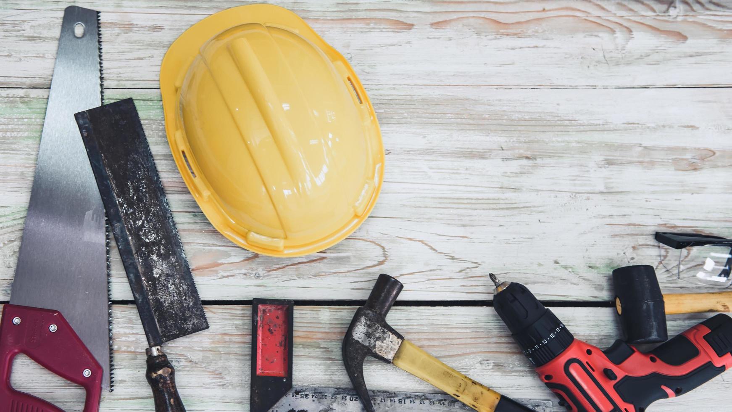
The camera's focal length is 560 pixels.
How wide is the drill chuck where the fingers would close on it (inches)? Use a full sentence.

The real width of the drill chuck is roughly 1.9 inches.

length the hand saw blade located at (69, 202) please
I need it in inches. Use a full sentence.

A ruler laid along the hand saw blade located at (69, 202) would read about 17.1 inches.

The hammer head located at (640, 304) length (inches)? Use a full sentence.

The span of the hammer head located at (640, 304) along its longest direction is 3.4 inches.

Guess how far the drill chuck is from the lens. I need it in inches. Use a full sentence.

The drill chuck lies at roughly 23.8 inches from the camera.

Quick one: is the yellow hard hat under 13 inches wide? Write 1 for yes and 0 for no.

1

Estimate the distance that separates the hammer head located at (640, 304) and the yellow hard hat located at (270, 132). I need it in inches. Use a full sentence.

The 3D distance between the hammer head located at (640, 304) and the yellow hard hat located at (270, 132) comes to 17.4 inches.

